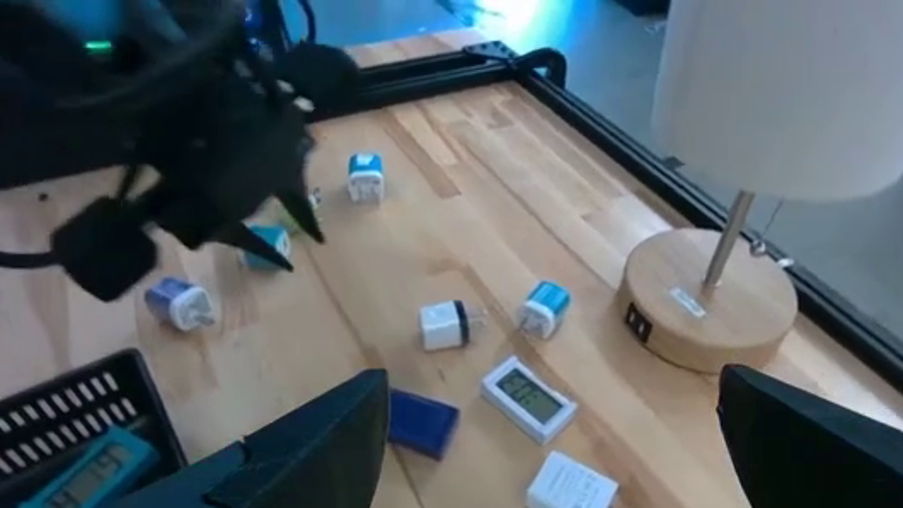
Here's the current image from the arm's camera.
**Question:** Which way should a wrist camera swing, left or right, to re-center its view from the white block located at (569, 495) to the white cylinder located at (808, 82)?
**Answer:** Right

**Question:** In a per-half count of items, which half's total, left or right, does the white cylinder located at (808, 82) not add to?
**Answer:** Left

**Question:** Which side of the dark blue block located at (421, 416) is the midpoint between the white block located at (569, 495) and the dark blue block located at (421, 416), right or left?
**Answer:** Right

